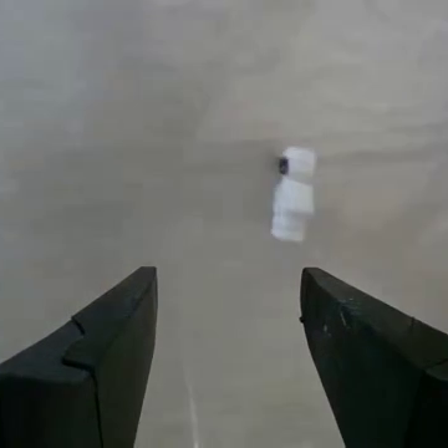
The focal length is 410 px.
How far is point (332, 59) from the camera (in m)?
0.15
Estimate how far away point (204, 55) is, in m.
0.14
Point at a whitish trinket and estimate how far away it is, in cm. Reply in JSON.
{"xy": [294, 208], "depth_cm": 16.3}
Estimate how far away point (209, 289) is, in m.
0.17
